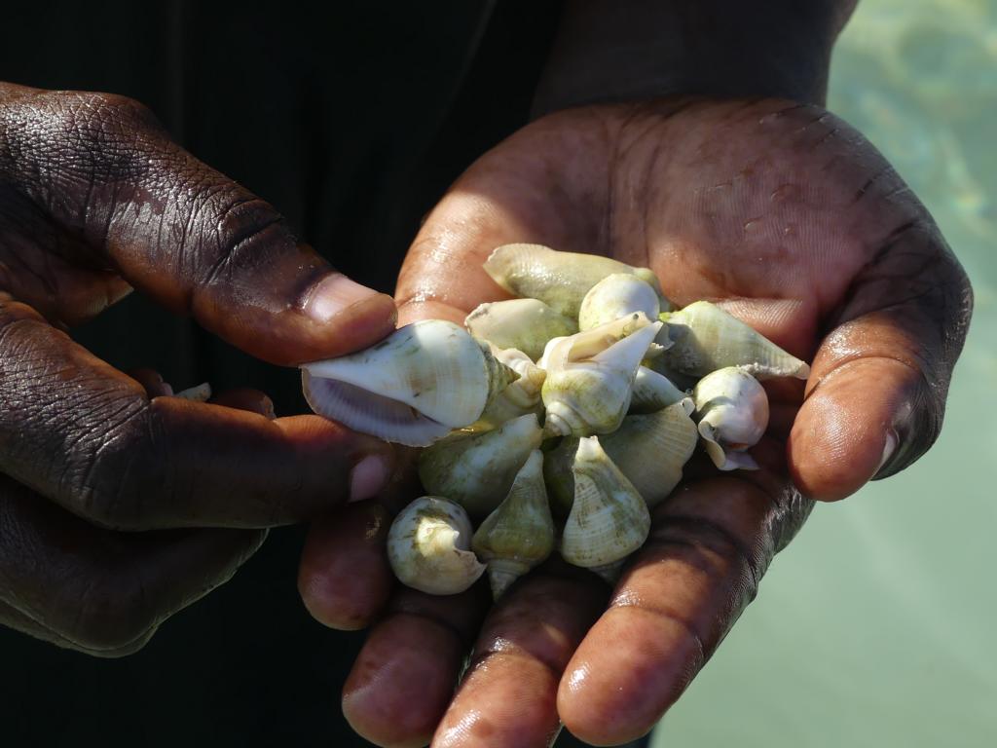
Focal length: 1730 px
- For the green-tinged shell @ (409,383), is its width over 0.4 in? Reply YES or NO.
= YES.
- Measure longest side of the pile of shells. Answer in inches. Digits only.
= 3.6
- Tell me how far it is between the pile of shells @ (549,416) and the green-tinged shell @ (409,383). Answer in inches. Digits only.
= 1.3
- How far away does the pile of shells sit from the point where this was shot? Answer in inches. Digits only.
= 13.0
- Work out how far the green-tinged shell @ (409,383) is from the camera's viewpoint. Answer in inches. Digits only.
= 12.1
